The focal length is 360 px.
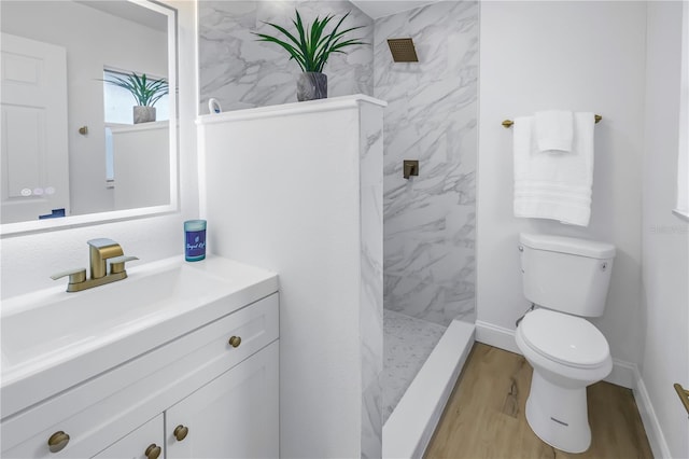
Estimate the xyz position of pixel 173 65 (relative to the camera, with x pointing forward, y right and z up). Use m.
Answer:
(1.42, -0.68, 0.66)

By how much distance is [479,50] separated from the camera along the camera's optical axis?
2.36m

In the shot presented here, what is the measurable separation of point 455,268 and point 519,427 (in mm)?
1084

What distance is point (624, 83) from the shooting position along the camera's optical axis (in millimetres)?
1938

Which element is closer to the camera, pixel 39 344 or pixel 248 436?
pixel 39 344

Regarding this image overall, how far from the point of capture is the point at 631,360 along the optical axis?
2.06 meters

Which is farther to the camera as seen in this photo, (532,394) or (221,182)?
(532,394)

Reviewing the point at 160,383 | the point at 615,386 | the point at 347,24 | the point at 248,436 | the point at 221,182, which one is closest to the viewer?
the point at 160,383

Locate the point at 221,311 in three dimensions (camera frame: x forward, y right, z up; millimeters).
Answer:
(1075, -372, -249)

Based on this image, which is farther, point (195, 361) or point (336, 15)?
point (336, 15)

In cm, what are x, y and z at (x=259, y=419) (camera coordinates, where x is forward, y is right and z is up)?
(125, -30, -67)

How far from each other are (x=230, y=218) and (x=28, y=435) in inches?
34.6

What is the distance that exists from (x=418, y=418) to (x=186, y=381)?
3.69 feet

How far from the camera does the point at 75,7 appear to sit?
1.14m

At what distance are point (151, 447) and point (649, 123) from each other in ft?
8.20

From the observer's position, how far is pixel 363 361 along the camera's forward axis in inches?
44.4

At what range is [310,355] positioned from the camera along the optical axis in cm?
123

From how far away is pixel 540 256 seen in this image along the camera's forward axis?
6.77ft

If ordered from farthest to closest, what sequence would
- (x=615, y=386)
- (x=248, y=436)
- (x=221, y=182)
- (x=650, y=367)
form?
(x=615, y=386) > (x=650, y=367) > (x=221, y=182) > (x=248, y=436)

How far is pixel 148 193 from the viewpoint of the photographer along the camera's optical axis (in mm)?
1390

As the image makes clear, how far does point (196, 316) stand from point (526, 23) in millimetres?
2459

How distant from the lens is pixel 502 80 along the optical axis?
7.52 ft

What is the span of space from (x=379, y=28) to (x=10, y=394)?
2.95 meters
